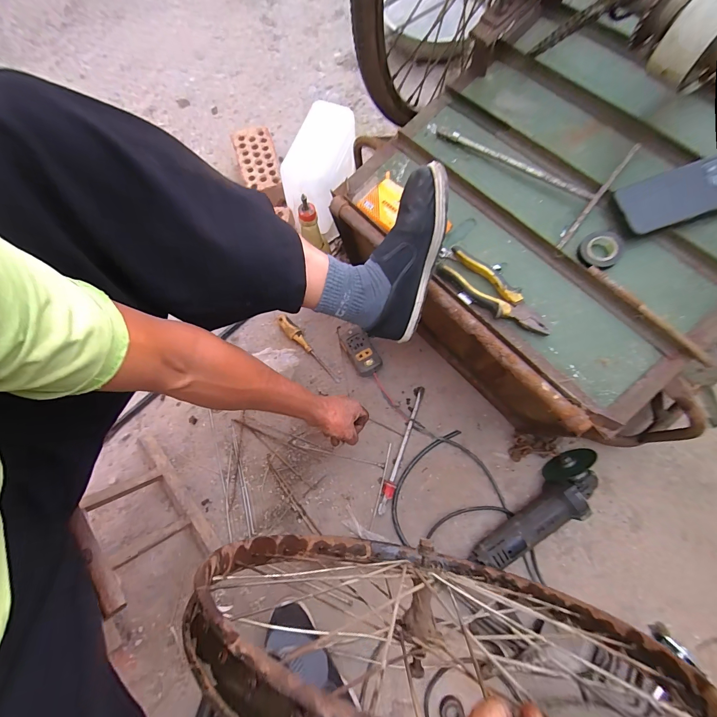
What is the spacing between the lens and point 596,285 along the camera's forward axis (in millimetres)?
512

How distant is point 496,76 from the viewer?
637mm

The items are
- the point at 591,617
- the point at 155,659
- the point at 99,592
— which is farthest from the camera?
the point at 155,659

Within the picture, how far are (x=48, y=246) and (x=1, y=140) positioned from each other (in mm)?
77

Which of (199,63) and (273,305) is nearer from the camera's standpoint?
(273,305)

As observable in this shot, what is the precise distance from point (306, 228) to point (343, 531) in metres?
0.59

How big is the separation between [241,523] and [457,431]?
48.9 cm

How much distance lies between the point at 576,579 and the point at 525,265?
59.7cm

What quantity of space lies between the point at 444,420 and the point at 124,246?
0.64 metres

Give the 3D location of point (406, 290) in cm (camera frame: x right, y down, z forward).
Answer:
(6.9, -9.8, 48.7)

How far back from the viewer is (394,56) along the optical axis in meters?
0.61

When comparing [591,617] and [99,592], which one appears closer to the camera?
[99,592]

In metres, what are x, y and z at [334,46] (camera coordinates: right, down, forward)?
(-0.091, -1.188, 1.280)

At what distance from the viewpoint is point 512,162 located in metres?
0.58

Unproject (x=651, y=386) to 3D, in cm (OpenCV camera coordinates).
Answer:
(41.5, 4.0, 47.7)

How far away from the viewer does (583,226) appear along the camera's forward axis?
538 mm

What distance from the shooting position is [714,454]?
72.4 centimetres

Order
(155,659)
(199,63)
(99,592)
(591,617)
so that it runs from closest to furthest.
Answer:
(99,592)
(591,617)
(155,659)
(199,63)

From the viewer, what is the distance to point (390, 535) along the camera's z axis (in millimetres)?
662

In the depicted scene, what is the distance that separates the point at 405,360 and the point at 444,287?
30.0 cm

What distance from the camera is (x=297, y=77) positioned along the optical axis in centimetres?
120.2

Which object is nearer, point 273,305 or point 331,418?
point 273,305

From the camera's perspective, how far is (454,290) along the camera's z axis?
544 millimetres
